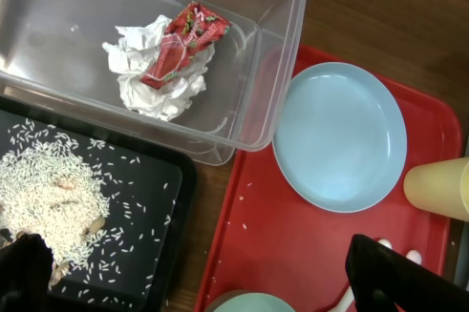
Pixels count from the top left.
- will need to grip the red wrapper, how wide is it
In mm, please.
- About 39 mm
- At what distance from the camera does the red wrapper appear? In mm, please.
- About 345 mm
